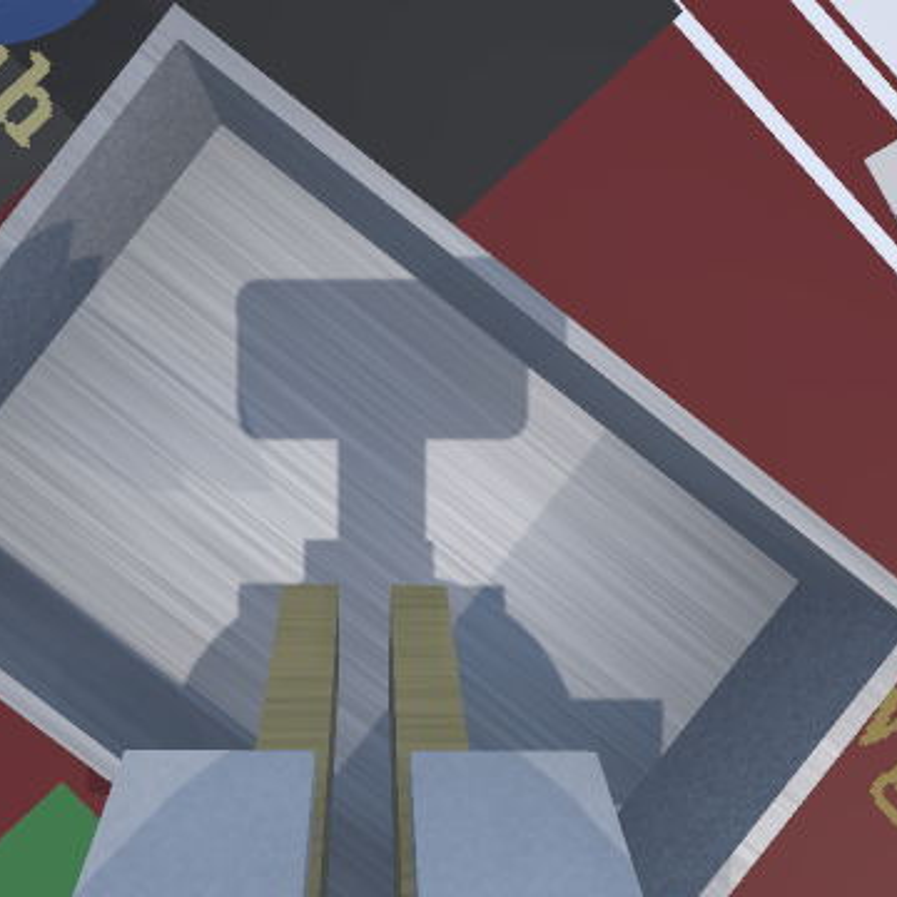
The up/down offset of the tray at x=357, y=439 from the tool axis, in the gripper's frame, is 1.2 centimeters up.
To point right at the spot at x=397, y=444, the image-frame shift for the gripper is up.
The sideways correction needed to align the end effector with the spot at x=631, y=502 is 4.5 centimeters right.
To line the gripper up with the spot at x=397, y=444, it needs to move 0.5 centimeters right.
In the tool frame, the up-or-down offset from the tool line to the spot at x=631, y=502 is 0.2 centimeters up.
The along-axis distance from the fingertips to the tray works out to 3.4 centimeters.
